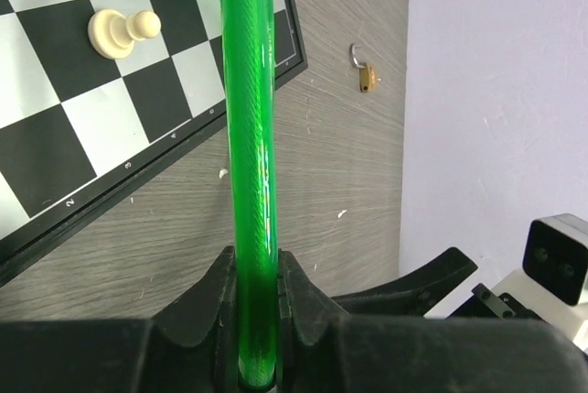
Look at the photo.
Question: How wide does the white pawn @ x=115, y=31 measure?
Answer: Looks like 1.8 centimeters.

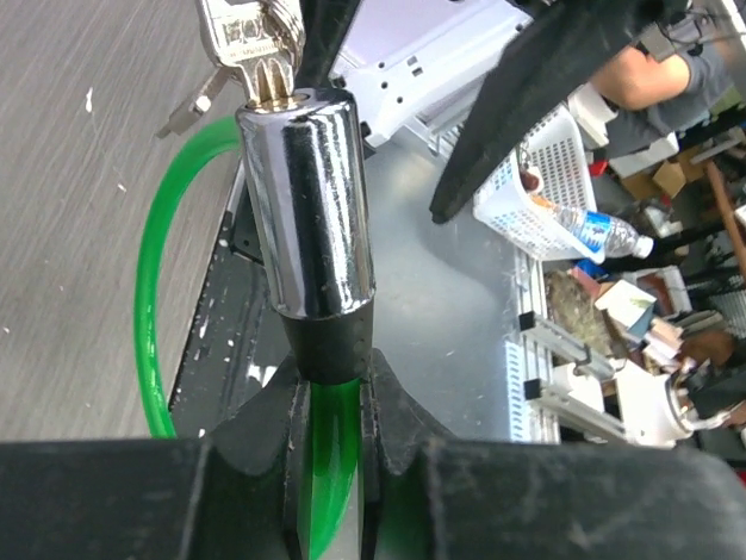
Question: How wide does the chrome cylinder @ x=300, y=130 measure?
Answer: Looks like 2.0 centimeters.

